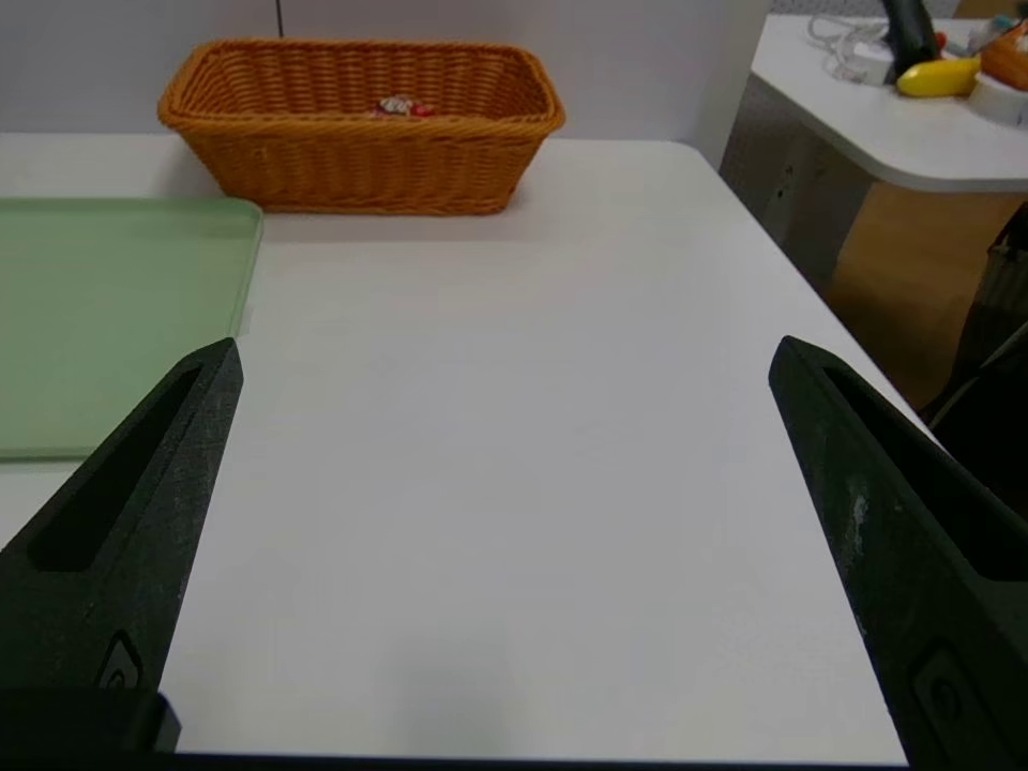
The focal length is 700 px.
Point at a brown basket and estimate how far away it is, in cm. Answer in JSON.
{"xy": [269, 100], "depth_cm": 61.8}
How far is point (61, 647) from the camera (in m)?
0.06
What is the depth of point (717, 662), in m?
0.28
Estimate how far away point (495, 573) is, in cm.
30.4
